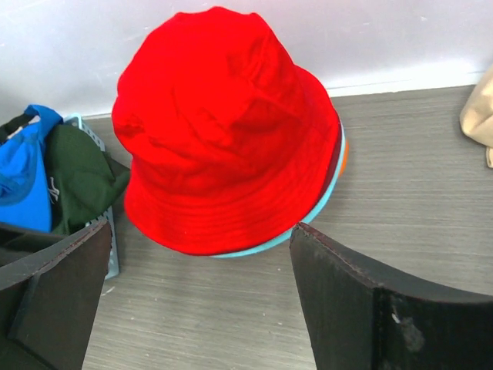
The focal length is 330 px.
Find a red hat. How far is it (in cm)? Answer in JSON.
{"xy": [226, 117], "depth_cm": 24.0}
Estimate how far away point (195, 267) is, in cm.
46.2
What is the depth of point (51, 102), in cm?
69.7
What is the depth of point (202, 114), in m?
0.24
